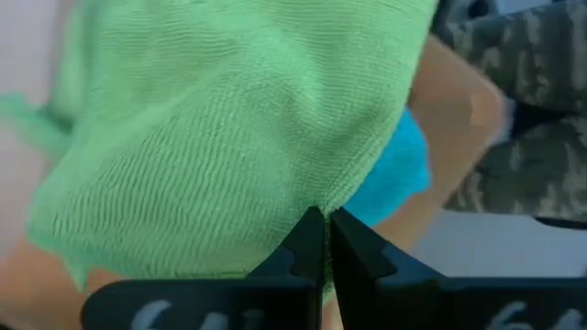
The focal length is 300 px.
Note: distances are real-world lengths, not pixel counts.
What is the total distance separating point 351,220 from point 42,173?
23.1cm

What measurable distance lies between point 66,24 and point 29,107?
62 mm

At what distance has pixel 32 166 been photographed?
208 millimetres

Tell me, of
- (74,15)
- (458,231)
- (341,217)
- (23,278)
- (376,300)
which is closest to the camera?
(376,300)

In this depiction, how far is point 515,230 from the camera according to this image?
0.747 meters

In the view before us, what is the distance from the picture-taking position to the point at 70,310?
231 millimetres

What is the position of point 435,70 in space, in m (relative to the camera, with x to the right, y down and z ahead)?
(0.102, -0.072, 0.216)

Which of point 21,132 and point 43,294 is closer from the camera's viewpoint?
point 21,132

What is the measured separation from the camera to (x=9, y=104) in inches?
7.78

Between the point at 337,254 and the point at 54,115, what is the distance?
0.724ft

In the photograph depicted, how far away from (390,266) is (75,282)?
260 mm

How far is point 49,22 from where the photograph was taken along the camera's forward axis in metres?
0.190

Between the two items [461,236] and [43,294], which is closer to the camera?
[43,294]

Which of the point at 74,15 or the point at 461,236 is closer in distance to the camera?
the point at 74,15

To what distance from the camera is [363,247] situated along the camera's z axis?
7.1cm

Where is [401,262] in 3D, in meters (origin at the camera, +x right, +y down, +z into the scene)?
(0.023, 0.020, 0.064)

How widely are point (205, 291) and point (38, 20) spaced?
0.801 ft

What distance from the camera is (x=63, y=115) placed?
20.2 cm

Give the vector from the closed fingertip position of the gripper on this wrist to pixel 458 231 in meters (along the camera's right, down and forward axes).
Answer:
(0.390, 0.138, 0.619)

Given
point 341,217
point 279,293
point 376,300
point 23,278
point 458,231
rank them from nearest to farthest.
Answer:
point 279,293, point 376,300, point 341,217, point 23,278, point 458,231

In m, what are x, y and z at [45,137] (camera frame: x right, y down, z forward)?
(-0.174, -0.022, 0.204)

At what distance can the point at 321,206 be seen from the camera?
0.366ft

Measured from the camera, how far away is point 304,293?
35mm

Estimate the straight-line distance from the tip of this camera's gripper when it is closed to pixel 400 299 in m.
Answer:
0.063

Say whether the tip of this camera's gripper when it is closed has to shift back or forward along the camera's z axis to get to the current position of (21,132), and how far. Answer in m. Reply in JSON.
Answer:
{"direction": "forward", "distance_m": 0.093}

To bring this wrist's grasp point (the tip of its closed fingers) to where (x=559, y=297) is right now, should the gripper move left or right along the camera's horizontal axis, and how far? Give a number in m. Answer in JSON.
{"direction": "right", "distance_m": 0.021}

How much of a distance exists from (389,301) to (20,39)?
26.1cm
